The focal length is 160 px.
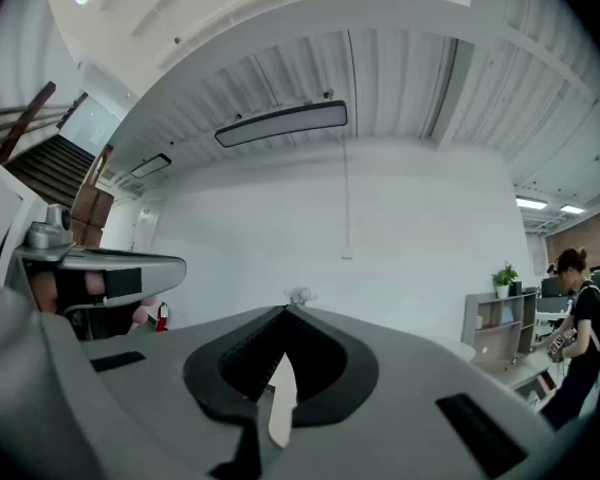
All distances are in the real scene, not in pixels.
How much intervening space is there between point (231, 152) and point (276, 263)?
5.365ft

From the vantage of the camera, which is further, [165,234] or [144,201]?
[144,201]

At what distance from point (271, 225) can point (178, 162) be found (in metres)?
2.070

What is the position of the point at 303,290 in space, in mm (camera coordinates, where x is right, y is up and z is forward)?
(17, -247, 773)

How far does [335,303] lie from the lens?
3.962 ft

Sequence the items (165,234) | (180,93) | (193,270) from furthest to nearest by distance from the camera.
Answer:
(165,234) → (193,270) → (180,93)

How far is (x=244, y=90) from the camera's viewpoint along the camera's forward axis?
1033 mm

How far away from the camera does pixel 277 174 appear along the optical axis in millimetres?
1653

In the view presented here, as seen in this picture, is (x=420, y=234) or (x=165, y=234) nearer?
(x=420, y=234)

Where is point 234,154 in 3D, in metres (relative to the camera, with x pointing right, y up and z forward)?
(-0.892, 1.169, 1.903)

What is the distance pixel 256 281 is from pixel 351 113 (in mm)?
1823

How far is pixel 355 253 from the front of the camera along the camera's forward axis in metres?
1.265

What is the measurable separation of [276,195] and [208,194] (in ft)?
3.375

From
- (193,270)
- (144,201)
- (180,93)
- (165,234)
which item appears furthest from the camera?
(144,201)

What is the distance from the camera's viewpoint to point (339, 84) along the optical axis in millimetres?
957

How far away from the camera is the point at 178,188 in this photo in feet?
7.057

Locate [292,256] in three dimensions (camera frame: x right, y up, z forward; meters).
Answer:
(-0.063, -0.144, 1.387)

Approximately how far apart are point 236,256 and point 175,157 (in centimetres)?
196.1

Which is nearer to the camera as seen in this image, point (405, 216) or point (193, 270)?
point (405, 216)

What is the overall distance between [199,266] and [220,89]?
73.58 inches

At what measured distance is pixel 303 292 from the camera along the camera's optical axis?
0.765 m

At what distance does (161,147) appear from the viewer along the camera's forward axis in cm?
161.7

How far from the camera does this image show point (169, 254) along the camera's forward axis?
1823 mm
